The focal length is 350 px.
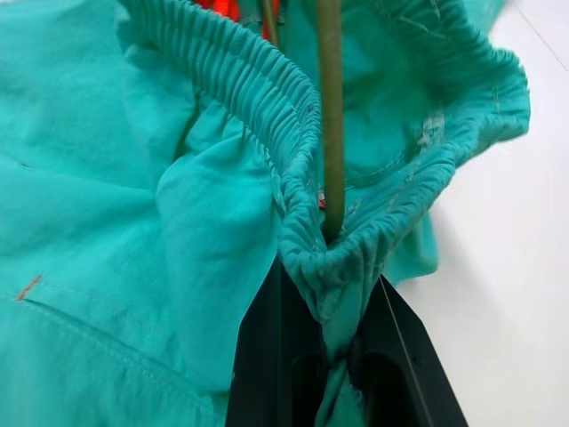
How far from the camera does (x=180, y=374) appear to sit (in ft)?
0.300

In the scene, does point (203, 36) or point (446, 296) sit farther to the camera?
point (446, 296)

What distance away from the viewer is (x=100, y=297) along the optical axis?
0.096m

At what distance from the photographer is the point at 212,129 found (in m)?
0.104

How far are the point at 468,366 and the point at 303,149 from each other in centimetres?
13.6

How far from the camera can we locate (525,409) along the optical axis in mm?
148

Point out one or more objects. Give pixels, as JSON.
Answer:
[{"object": "wire hanger", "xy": [331, 107]}]

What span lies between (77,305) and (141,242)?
2.4 centimetres

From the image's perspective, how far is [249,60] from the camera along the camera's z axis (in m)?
0.098

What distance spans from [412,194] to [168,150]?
7.1 centimetres

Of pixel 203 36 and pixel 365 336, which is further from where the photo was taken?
pixel 203 36

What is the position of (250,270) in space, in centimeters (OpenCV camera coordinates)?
(-0.8, 1.5, 9.3)

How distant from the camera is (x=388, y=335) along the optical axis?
60mm

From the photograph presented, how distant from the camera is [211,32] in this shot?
9.5 centimetres

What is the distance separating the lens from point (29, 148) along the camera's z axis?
112 mm

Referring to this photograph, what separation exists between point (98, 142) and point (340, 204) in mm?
86

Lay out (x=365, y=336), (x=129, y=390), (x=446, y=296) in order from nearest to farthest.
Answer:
(x=365, y=336)
(x=129, y=390)
(x=446, y=296)

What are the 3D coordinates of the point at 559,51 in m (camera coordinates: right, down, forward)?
(0.195, -0.113, 0.240)
